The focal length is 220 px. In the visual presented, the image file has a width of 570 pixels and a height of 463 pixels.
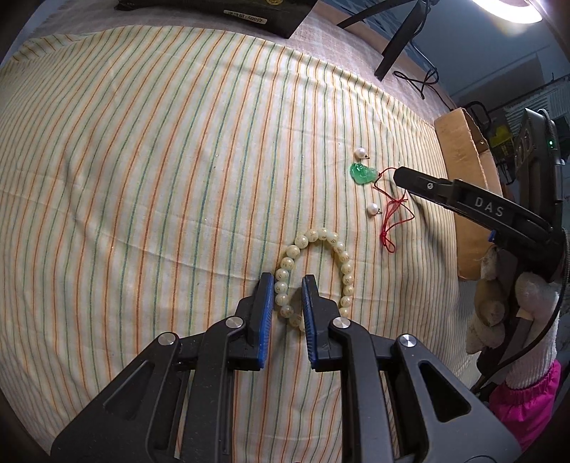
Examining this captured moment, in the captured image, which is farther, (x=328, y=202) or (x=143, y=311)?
(x=328, y=202)

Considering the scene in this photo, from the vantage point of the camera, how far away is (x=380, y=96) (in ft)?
0.667

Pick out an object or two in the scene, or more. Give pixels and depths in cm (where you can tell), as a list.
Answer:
- carved translucent green pendant (363,173): 16.5 cm
- bead bracelet (315,276)
- thin red cord (394,210)

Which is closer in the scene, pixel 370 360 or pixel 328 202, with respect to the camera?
pixel 370 360

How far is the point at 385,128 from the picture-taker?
0.638 ft

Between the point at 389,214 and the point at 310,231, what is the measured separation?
8.1 cm

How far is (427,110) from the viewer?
0.287 metres

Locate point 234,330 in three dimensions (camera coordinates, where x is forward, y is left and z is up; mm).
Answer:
(74, 19, -40)

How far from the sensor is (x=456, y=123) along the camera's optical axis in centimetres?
22.7

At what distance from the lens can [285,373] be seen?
0.365 ft

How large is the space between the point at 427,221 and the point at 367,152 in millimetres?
102

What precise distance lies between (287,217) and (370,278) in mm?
78

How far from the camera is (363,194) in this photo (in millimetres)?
162

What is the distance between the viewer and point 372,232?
0.515ft

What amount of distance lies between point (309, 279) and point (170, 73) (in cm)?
16.4

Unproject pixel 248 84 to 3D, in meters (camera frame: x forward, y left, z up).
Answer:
(0.136, 0.027, 0.103)

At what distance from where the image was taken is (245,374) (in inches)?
4.01

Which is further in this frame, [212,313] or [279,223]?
[279,223]
